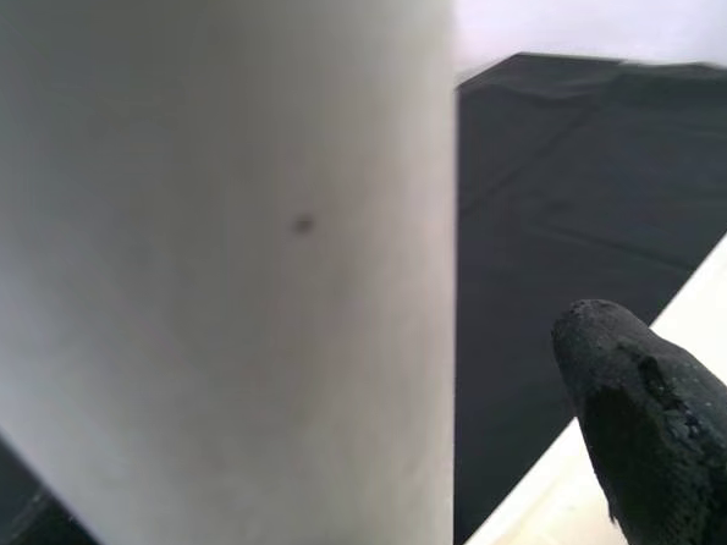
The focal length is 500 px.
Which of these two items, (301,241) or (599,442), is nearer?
(301,241)

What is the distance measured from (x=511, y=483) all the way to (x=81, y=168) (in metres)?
0.23

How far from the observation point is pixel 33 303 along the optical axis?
0.04 metres

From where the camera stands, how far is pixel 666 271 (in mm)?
346

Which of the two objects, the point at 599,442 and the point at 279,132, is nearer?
the point at 279,132

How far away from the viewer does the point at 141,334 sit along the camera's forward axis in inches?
1.73

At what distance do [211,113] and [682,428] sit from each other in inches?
2.61

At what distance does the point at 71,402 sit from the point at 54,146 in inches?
1.14

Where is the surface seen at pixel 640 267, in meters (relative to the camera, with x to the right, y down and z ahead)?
(0.198, -0.004, 0.352)

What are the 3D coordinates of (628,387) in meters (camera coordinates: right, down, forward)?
(0.037, 0.016, 0.070)

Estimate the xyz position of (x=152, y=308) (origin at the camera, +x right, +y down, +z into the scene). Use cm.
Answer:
(-1.8, 0.3, 4.3)

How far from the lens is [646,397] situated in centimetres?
6.7

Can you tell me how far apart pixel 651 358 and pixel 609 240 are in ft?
1.13

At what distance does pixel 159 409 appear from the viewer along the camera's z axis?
46 mm

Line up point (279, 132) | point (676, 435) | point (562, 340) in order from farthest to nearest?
point (562, 340)
point (676, 435)
point (279, 132)

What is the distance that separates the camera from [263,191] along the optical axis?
1.61 inches

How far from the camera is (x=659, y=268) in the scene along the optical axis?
350 mm

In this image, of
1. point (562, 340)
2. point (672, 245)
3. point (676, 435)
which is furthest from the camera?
point (672, 245)

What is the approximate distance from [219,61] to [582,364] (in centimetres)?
6.9

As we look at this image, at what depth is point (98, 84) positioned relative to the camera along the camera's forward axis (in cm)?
5.2

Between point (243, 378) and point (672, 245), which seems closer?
point (243, 378)

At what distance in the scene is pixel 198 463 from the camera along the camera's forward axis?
4.7cm
